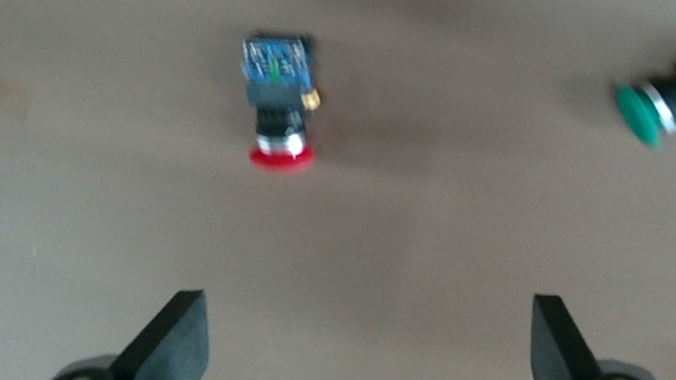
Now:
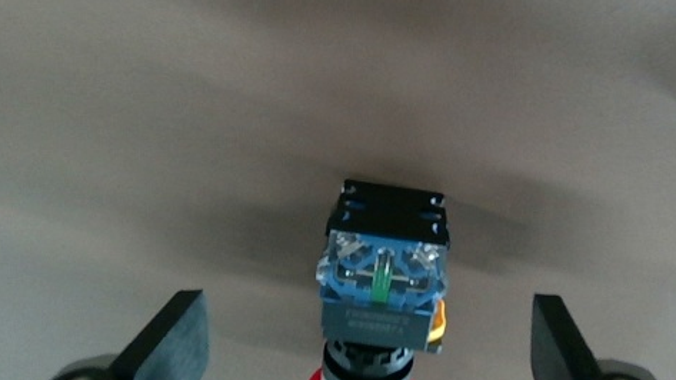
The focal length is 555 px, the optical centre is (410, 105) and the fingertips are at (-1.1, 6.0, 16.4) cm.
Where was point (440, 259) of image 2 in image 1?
[304, 56]
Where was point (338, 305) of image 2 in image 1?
[254, 85]
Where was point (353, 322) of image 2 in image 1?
[263, 94]
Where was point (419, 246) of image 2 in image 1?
[290, 47]
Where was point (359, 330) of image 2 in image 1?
[266, 98]
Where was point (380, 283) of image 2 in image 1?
[274, 71]
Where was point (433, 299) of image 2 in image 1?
[304, 78]
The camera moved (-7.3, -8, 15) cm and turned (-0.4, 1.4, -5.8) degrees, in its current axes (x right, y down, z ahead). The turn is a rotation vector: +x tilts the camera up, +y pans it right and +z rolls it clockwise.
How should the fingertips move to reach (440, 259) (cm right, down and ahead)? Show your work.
Same point in image 1: (304, 56)
Lens distortion: small
Without the rotation = (304, 56) rotated by (0.4, -1.4, 5.8) degrees = (296, 41)
Disparity in y = 41 - 259 = -218 px
Pixels from centre = 41 - 105 = -64 px
Depth = (focal length * move down - pixels from centre * move ahead) / disparity = (555 * (-8) - (-64) * 15) / (-218) = (-4440 - (-960)) / (-218) = -3480 / (-218) = 16.0 cm
Right of the camera = (x - centre x) * depth / focal length = (440 - 410) * 16.0 / 555 = 0.9 cm
Down from the camera = (y - centre y) * depth / focal length = (259 - 105) * 16.0 / 555 = 4.4 cm
From the fingertips = (right, down, depth) - fingertips = (0.9, 4.4, 16.0) - (-1.1, 6.0, 16.4) = (2.0, -1.6, -0.4) cm
Between the fingers? maybe
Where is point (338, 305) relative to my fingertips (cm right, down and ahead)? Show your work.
Same point in image 1: (254, 85)
Lens distortion: small
Without the rotation = (254, 85) rotated by (0.4, -1.4, 5.8) degrees = (242, 64)
Disparity in y = 64 - 305 = -241 px
Pixels from centre = 64 - 105 = -41 px
Depth = (focal length * move down - pixels from centre * move ahead) / disparity = (555 * (-8) - (-41) * 15) / (-241) = (-4440 - (-615)) / (-241) = -3825 / (-241) = 15.9 cm
Right of the camera = (x - centre x) * depth / focal length = (338 - 410) * 15.9 / 555 = -2.1 cm
Down from the camera = (y - centre y) * depth / focal length = (305 - 105) * 15.9 / 555 = 5.7 cm
From the fingertips = (right, down, depth) - fingertips = (-2.1, 5.7, 15.9) - (-1.1, 6.0, 16.4) = (-1.0, -0.3, -0.5) cm
Between the fingers? yes
